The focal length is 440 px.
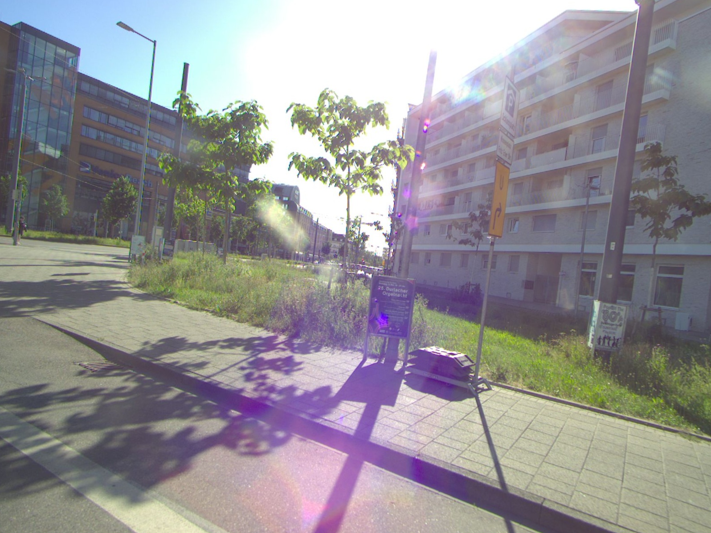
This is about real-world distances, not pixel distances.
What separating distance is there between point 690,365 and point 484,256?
3316 centimetres

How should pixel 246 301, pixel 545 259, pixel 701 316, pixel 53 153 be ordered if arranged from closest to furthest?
pixel 246 301 → pixel 701 316 → pixel 545 259 → pixel 53 153

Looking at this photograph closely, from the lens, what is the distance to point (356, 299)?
9.38 meters

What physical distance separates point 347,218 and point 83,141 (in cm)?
8587

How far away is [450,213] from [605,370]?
3749 centimetres

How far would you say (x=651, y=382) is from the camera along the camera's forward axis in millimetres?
6919

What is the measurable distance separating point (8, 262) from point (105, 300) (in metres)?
8.10

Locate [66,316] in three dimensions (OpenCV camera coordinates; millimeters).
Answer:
(-4902, 823, 7763)

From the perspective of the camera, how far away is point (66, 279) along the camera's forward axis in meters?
12.1

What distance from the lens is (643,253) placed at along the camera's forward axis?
24.4 meters

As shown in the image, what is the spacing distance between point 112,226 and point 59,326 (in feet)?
256

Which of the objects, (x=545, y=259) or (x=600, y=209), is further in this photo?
(x=545, y=259)

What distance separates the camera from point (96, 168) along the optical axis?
8209 centimetres

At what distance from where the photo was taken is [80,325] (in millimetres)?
7221

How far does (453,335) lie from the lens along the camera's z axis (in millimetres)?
9785

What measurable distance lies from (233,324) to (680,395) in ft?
24.7

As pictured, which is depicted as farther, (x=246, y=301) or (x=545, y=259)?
(x=545, y=259)

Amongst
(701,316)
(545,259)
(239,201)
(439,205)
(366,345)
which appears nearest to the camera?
(366,345)

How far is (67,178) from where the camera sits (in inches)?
3087

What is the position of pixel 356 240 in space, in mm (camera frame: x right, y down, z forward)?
(161, -2365, 41741)

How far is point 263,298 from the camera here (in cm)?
957

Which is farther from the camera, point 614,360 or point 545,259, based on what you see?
point 545,259

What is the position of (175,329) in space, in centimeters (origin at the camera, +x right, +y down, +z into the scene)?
(-297, 102, 747)
